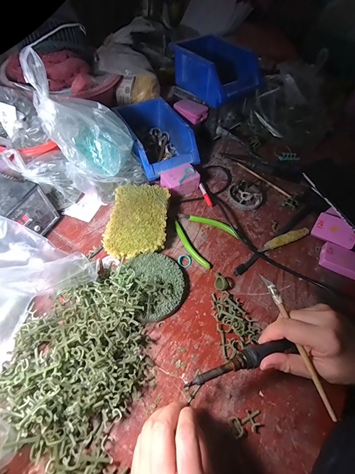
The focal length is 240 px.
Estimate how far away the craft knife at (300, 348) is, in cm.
27.4
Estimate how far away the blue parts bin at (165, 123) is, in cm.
52.8
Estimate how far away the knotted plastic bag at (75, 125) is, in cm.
39.8
